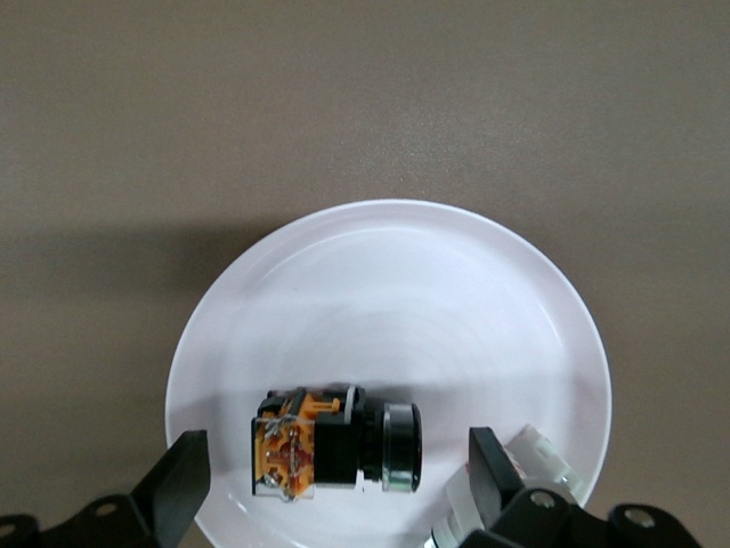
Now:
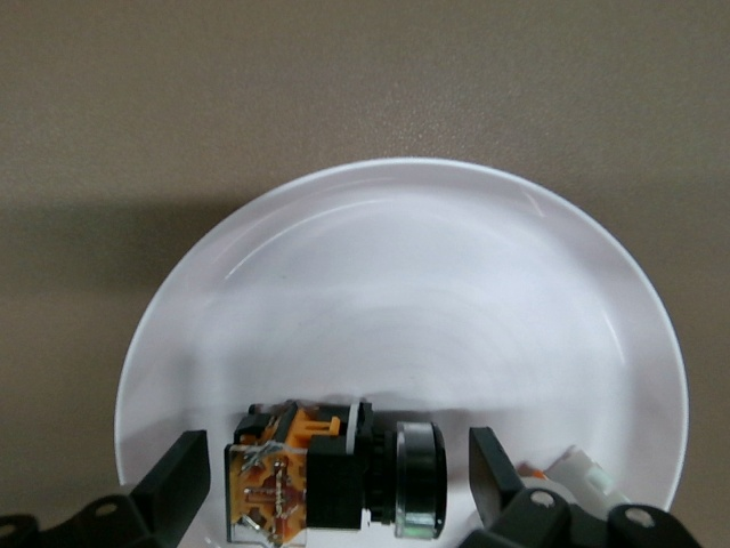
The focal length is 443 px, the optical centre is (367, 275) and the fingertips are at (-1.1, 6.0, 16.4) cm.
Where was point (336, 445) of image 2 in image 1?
[336, 419]
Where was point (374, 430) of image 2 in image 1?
[366, 409]
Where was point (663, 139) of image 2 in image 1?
[590, 181]
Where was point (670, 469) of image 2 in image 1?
[600, 441]
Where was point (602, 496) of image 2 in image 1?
[547, 461]
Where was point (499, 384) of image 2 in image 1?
[465, 373]
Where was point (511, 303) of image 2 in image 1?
[475, 309]
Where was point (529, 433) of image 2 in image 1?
[491, 413]
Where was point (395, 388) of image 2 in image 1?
[383, 376]
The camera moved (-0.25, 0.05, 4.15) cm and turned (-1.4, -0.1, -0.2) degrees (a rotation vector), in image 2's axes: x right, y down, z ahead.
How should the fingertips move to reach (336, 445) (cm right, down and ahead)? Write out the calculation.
In image 1: (336, 419)
Lens distortion: small
With the camera's turn undone = (336, 419) rotated by (1.4, 0.1, 0.2) degrees = (337, 407)
Parallax in y = 407 - 445 = -38 px
Pixels from centre = 407 - 275 = 132 px
Depth = (focal length * move down - pixels from centre * move ahead) / parallax = (443 * 0.05 - 132 * 4.15) / (-38) = (22.15 - 547.8) / (-38) = -525.65 / (-38) = 13.8 cm
Right of the camera = (x - centre x) * depth / focal length = (336 - 367) * 13.8 / 443 = -1.0 cm
Down from the camera = (y - centre y) * depth / focal length = (445 - 275) * 13.8 / 443 = 5.3 cm
Offset = (right, down, depth) - fingertips = (-1.0, 5.3, 13.8) - (-1.1, 6.0, 16.4) = (0.1, -0.7, -2.6) cm
Would closing now pinch that exact spot? yes
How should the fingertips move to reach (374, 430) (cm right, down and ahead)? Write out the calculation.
In image 1: (366, 409)
Lens distortion: small
With the camera's turn undone = (366, 409) rotated by (1.4, 0.1, 0.2) degrees = (366, 397)
Parallax in y = 397 - 430 = -33 px
Pixels from centre = 397 - 275 = 122 px
Depth = (focal length * move down - pixels from centre * move ahead) / parallax = (443 * 0.05 - 122 * 4.15) / (-33) = (22.15 - 506.3) / (-33) = -484.15 / (-33) = 14.7 cm
Right of the camera = (x - centre x) * depth / focal length = (374 - 367) * 14.7 / 443 = 0.2 cm
Down from the camera = (y - centre y) * depth / focal length = (430 - 275) * 14.7 / 443 = 5.1 cm
Offset = (right, down, depth) - fingertips = (0.2, 5.1, 14.7) - (-1.1, 6.0, 16.4) = (1.3, -0.9, -1.7) cm
Would closing now pinch that exact spot? yes
